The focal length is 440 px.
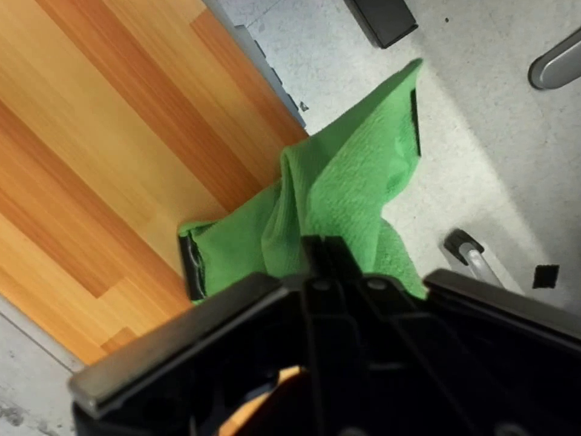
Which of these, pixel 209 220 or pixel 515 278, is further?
pixel 515 278

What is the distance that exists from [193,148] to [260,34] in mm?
596

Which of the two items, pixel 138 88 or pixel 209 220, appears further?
pixel 209 220

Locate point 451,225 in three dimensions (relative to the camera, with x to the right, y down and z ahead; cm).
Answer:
(35.4, 1.7, 101.6)

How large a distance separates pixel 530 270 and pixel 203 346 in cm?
114.6

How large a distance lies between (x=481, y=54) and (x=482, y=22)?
0.06 meters

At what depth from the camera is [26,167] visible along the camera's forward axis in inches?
11.39

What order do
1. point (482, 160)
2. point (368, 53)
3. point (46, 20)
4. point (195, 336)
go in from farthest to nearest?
1. point (482, 160)
2. point (368, 53)
3. point (46, 20)
4. point (195, 336)

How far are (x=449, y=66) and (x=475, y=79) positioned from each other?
6.2 centimetres

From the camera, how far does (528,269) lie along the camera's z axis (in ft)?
3.54

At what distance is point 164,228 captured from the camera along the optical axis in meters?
0.32

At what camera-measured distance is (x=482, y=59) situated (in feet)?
2.91

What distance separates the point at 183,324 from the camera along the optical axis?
0.10 m

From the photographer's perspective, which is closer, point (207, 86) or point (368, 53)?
point (207, 86)

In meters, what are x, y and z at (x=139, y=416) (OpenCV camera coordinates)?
(-0.028, 0.037, 0.081)

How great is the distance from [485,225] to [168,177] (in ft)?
2.91

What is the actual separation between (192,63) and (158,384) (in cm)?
23.7

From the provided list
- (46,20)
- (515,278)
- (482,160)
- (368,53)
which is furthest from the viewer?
(515,278)

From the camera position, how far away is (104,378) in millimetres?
83

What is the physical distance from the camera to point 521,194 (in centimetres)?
100.8

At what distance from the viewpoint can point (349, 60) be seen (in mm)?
855

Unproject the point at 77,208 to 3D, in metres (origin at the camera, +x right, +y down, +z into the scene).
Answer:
(-0.151, -0.007, 0.303)

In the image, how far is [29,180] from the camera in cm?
29.2
